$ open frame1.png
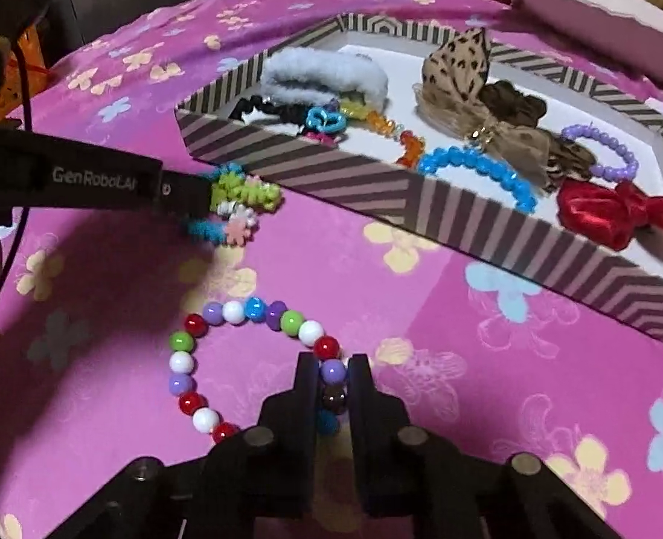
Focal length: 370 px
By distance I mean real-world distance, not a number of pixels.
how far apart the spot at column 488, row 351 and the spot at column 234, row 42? 0.384 m
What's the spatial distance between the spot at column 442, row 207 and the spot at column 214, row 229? 0.107 m
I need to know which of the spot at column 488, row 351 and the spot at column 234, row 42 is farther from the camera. The spot at column 234, row 42
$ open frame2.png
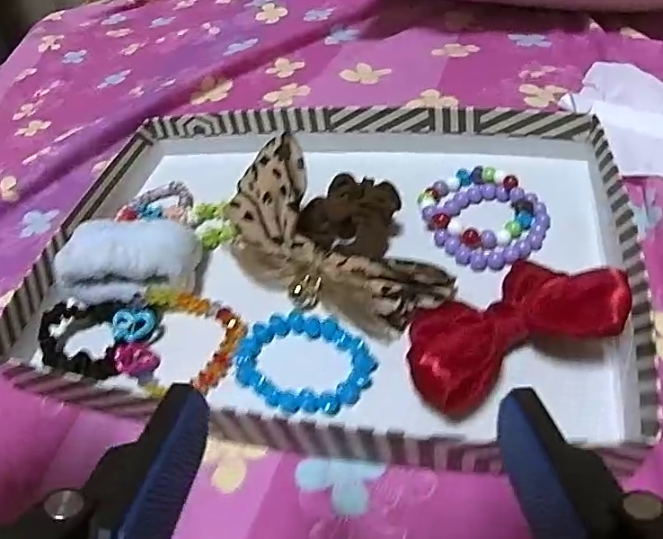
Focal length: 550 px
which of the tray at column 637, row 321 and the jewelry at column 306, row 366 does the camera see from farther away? The jewelry
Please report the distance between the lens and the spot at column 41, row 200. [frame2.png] 0.419 m
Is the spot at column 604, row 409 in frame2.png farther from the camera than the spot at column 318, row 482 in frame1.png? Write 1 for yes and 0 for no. 1
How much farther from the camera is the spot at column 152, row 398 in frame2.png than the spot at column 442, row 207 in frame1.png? 0.072 m
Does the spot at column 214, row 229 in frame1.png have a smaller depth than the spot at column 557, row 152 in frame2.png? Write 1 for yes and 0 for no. 1
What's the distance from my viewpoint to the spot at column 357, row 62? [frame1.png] 0.214 m
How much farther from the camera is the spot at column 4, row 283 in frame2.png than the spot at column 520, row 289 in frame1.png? 0.199 m
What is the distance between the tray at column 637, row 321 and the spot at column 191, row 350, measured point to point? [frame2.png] 0.220 m
